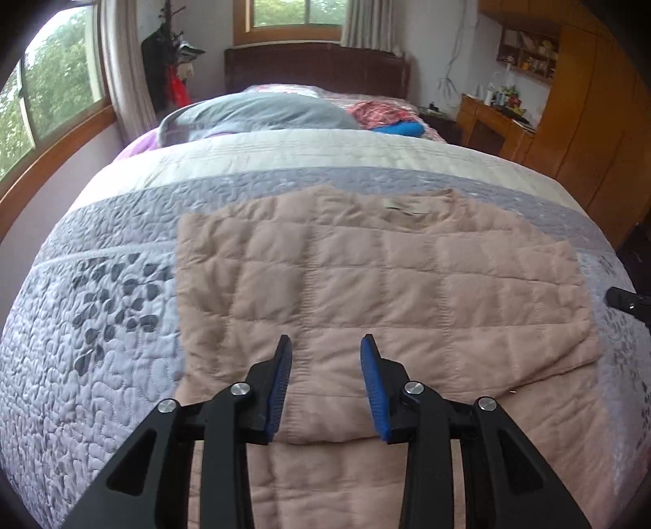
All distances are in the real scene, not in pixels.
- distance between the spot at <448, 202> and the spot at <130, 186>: 21 inches
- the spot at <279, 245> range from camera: 8 inches
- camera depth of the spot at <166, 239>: 10 inches
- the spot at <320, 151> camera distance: 16 inches
